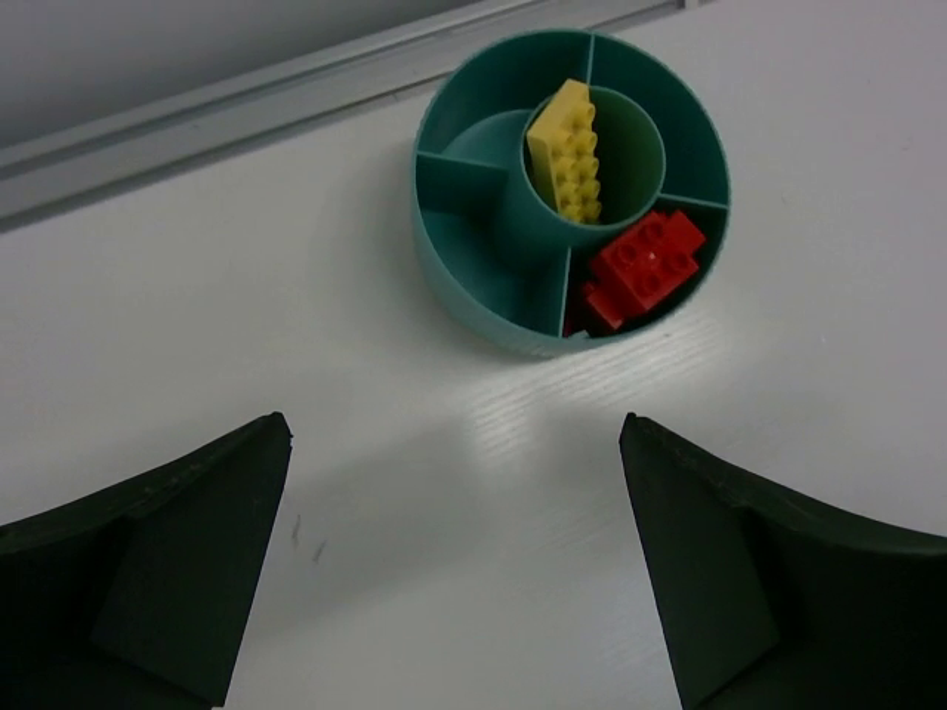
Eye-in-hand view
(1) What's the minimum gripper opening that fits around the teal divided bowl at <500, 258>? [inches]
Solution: 6.0 in
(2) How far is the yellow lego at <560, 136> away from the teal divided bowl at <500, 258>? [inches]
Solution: 3.9 in
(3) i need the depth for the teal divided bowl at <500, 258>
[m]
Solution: 0.319 m
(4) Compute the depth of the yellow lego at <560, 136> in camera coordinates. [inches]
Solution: 8.9 in
